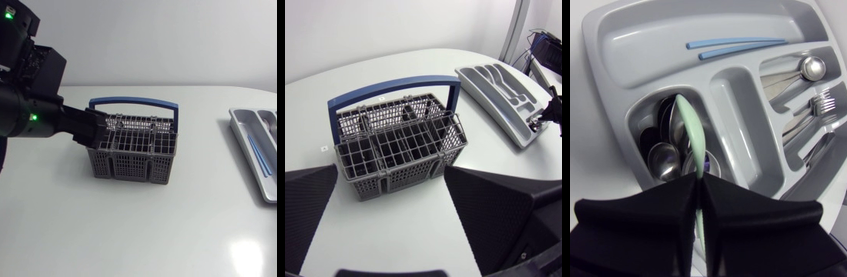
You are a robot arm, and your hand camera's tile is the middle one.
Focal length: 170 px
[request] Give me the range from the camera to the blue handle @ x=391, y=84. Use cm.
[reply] 22 cm
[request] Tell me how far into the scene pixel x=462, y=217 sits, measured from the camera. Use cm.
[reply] 9 cm
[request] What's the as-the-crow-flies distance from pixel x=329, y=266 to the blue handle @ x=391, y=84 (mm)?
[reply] 344 mm
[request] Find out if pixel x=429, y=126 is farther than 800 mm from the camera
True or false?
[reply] false
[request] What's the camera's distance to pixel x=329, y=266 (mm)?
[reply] 230 mm
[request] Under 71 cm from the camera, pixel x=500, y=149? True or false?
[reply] true
